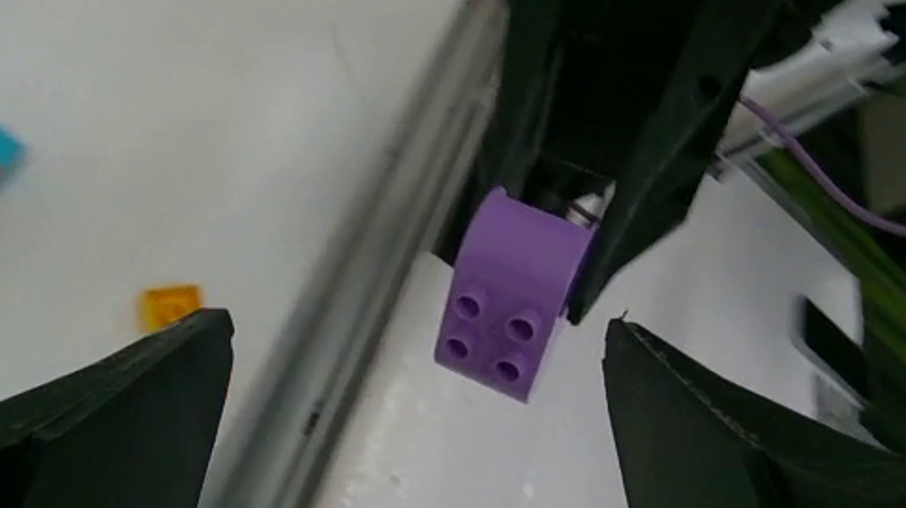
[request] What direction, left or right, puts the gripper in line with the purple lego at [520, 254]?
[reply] right
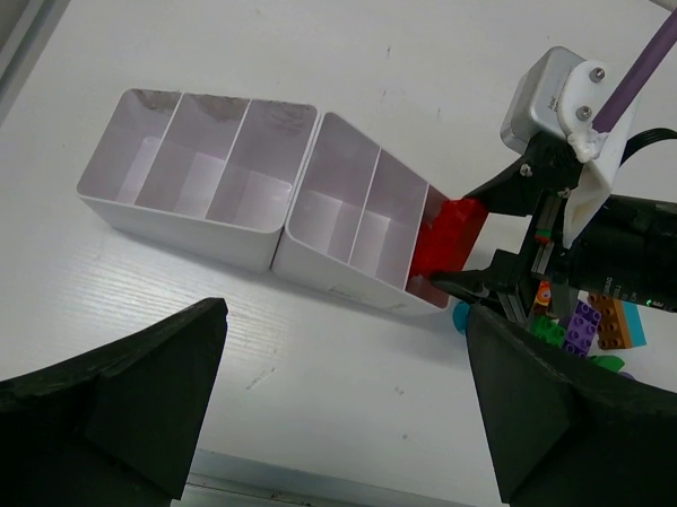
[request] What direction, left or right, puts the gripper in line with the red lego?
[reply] right
